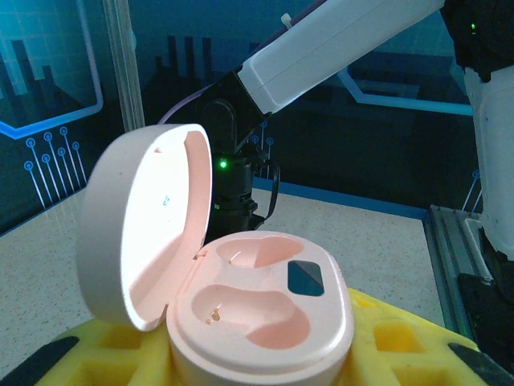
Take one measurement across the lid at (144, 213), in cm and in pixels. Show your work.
True size ≈ 3.9 cm
Endpoints: (124, 324), (161, 124)
Size in pixels = √((161 - 124)² + (324 - 124)²) = 203 px
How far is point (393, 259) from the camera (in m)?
0.51
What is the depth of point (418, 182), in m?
0.65
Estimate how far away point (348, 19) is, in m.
0.26
